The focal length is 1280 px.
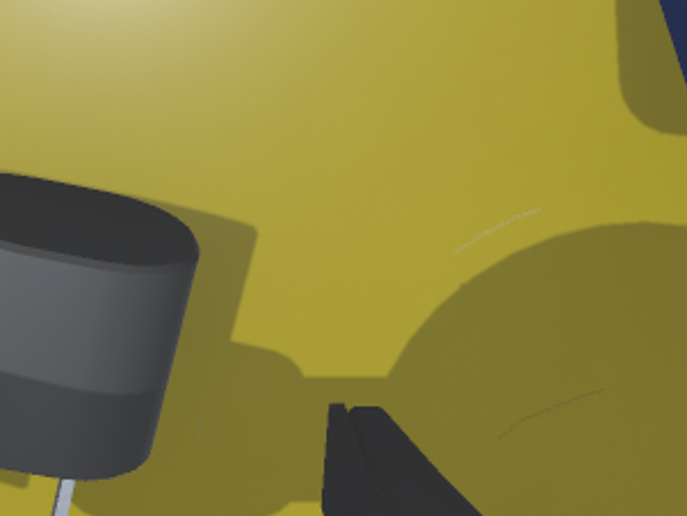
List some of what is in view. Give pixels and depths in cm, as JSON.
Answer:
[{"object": "charger", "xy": [44, 332], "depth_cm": 13.4}]

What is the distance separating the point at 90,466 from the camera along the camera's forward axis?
0.465 feet

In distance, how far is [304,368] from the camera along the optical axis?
169mm

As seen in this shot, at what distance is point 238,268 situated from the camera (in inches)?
6.39

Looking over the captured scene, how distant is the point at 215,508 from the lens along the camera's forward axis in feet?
0.572

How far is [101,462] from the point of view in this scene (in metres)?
0.142

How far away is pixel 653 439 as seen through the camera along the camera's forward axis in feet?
0.594

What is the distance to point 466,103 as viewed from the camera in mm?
159
